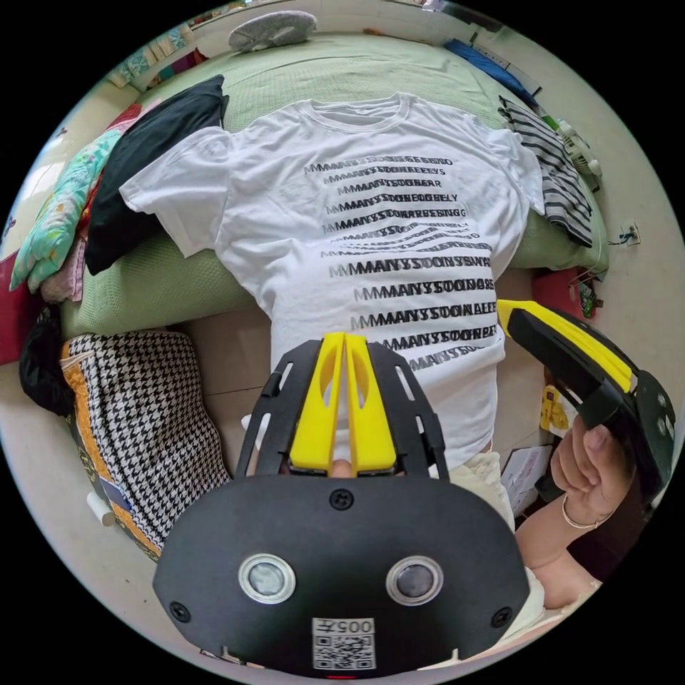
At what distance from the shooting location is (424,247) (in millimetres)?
251

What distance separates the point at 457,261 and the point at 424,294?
0.239ft

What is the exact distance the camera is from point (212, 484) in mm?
648

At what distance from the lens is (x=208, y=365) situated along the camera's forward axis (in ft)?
2.683

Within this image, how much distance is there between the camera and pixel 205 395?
32.58 inches

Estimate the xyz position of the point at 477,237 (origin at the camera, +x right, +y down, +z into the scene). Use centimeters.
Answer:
(21.7, -18.1, 25.6)

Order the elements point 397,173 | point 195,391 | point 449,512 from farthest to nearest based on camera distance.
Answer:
point 195,391
point 397,173
point 449,512

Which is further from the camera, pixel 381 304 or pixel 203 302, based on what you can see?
pixel 203 302

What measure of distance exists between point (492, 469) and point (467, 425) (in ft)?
0.489

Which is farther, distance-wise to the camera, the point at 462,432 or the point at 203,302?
the point at 203,302

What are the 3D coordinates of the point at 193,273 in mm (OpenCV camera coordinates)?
(-294, -142, 305)

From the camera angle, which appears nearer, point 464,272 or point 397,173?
point 464,272

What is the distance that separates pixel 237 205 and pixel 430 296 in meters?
0.347

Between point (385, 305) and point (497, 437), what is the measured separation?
137.9 cm

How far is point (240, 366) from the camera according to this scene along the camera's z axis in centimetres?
83.2

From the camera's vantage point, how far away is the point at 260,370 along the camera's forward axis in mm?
840

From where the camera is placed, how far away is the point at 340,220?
0.297 meters

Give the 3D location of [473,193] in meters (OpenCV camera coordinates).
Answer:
(0.259, -0.312, 0.283)

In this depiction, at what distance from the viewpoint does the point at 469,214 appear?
0.295m

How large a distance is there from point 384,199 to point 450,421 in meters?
0.378

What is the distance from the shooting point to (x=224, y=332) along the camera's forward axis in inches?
31.99

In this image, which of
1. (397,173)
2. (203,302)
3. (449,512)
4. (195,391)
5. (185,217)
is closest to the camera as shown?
(449,512)

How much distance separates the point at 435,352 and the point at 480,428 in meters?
0.179
